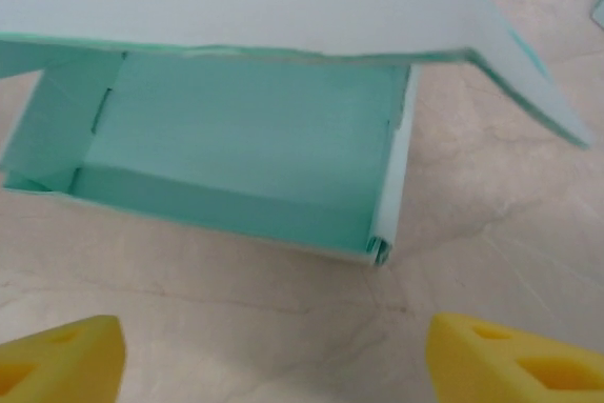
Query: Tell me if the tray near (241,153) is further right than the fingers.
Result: No
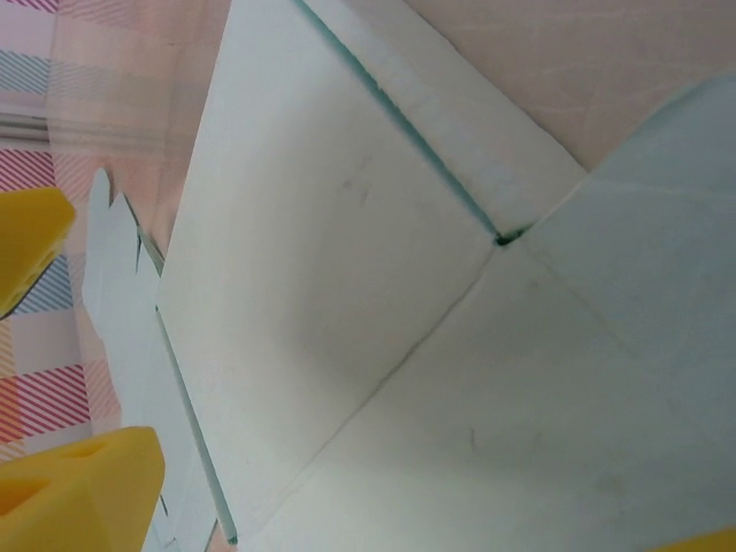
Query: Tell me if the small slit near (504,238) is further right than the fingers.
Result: Yes
